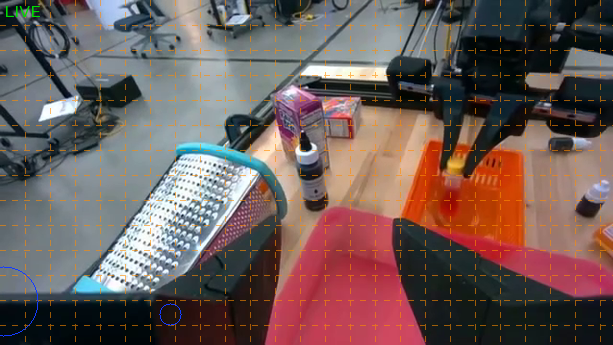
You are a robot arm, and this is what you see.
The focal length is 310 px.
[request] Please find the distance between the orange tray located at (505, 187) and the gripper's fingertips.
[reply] The gap from the gripper tips to the orange tray located at (505, 187) is around 36.0 cm.
